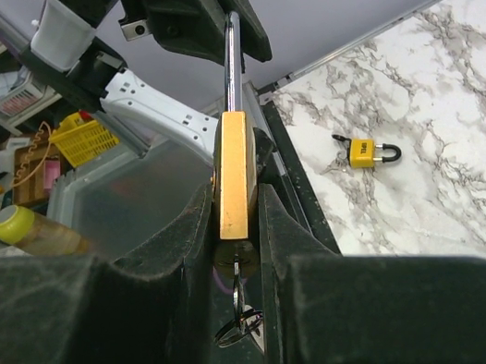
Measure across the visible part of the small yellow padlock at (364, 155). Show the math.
Physical span ≈ 4.4 cm
Edge pixels: (363, 167), (367, 139)
Apparent span = √((367 − 363)² + (167 − 139)²) = 28 px
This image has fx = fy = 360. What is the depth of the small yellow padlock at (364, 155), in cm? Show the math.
Distance = focal length × physical span / apparent span = 360 × 4.4 / 28 = 56.6 cm
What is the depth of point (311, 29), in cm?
76.7
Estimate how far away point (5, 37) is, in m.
0.599
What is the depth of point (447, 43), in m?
0.652
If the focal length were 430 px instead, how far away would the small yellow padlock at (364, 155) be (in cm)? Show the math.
Distance = focal length × physical span / apparent span = 430 × 4.4 / 28 = 67.6 cm
